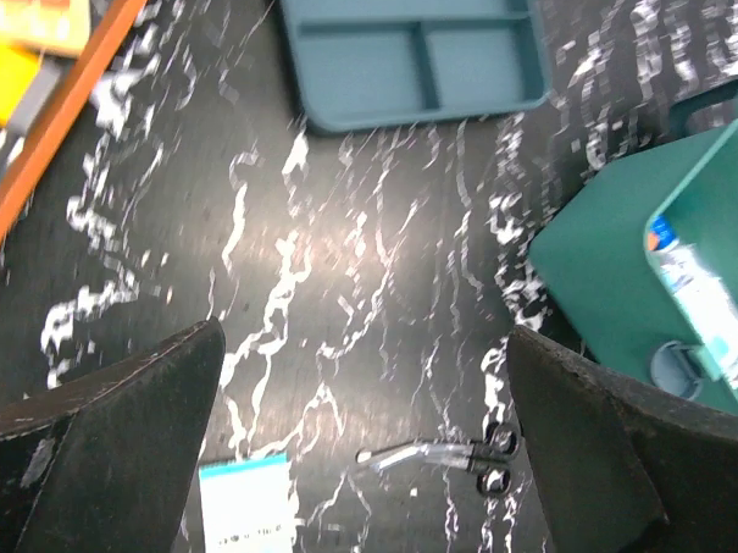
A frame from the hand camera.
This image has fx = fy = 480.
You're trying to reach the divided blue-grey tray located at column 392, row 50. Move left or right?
Right.
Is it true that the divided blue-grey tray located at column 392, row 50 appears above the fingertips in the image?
Yes.
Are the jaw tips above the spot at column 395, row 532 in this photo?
Yes.
